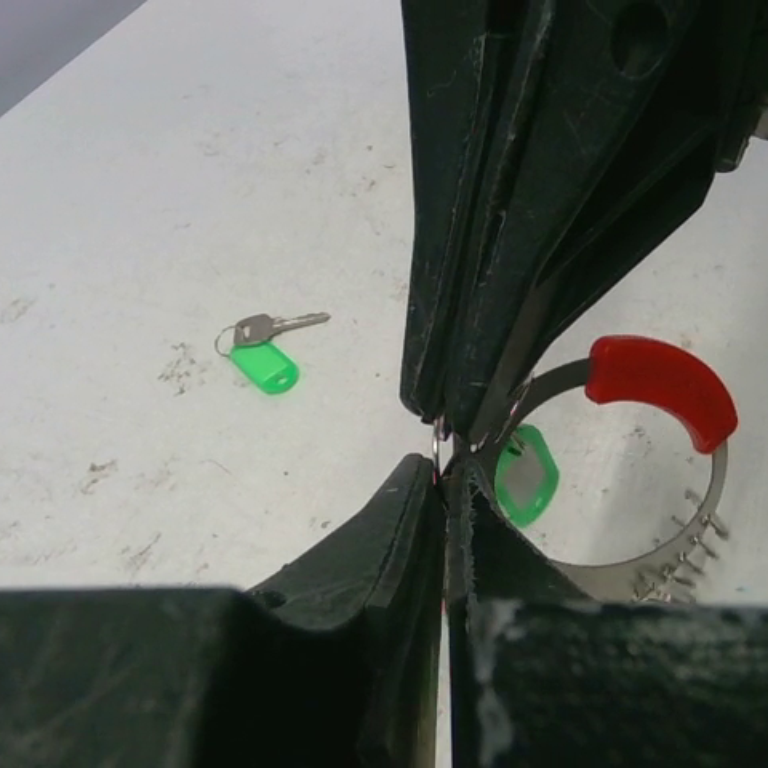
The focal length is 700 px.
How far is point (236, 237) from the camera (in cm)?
43.9
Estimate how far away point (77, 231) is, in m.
0.47
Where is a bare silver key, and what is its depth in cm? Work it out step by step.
Location: (258, 328)
Edge pixels: (233, 335), (323, 313)
Span in pixels = sqrt((323 - 233)^2 + (335 - 313)^2) = 93 px
Real span ≈ 5.2 cm
Depth = focal length * real span / span in pixels = 700 * 5.2 / 93 = 39.1 cm
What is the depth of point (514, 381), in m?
0.14
